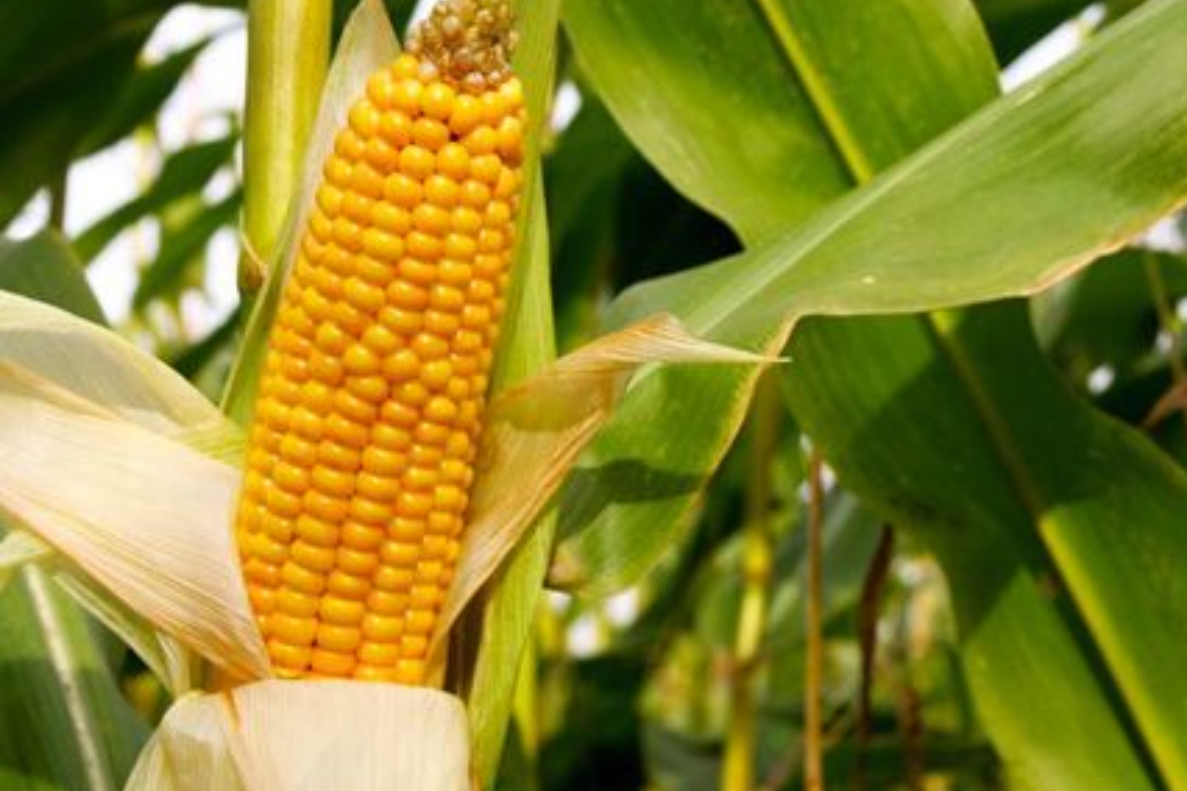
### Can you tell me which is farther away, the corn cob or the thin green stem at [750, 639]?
The thin green stem

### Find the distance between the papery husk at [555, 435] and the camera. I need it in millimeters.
Roughly 673 mm

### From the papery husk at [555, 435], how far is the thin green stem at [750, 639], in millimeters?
Roughly 572 mm

